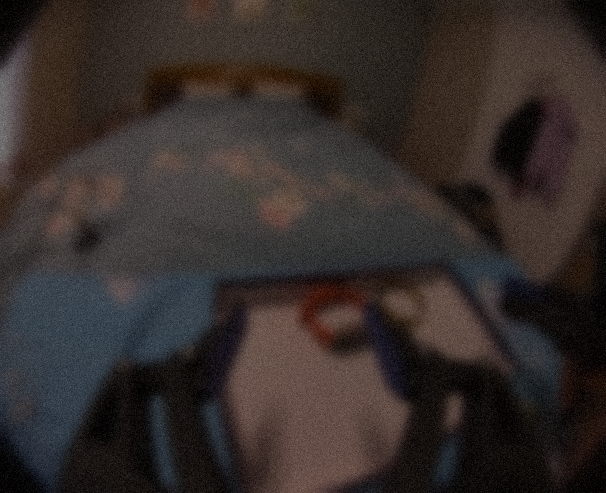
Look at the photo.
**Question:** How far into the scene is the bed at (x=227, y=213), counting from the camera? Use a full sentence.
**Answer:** In camera coordinates, the bed at (x=227, y=213) has a depth of 39 cm.

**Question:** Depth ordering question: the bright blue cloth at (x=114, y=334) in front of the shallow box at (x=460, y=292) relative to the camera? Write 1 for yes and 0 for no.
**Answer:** 1

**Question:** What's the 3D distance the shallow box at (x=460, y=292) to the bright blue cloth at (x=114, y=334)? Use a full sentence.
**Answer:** A straight line from the shallow box at (x=460, y=292) to the bright blue cloth at (x=114, y=334) would be 38 cm long.

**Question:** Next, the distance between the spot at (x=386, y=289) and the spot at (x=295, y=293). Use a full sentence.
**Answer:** The spot at (x=386, y=289) and the spot at (x=295, y=293) are 10 cm apart.

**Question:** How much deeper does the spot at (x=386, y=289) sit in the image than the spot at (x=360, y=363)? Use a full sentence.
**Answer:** Along the viewing axis, the spot at (x=386, y=289) lies beyond the spot at (x=360, y=363) by 7 cm.

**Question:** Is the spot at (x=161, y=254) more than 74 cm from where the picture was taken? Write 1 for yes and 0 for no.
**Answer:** 0

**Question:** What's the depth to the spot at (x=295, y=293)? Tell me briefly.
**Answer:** The spot at (x=295, y=293) sits 21 cm from the camera.

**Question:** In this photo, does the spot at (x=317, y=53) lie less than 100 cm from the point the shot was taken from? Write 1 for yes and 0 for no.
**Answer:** 0

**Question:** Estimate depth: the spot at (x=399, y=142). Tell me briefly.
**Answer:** The spot at (x=399, y=142) is at a depth of 231 cm.

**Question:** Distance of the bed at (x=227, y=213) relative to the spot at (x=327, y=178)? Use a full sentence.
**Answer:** The segment joining the spot at (x=327, y=178) and the bed at (x=227, y=213) has a length of 45 cm.

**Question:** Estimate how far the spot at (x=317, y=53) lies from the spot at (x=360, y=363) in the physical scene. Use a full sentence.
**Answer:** distance from the spot at (x=360, y=363) to the spot at (x=317, y=53) is roughly 230 cm

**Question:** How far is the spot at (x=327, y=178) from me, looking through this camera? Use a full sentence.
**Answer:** From the viewpoint of this photo, the spot at (x=327, y=178) is 76 cm away.

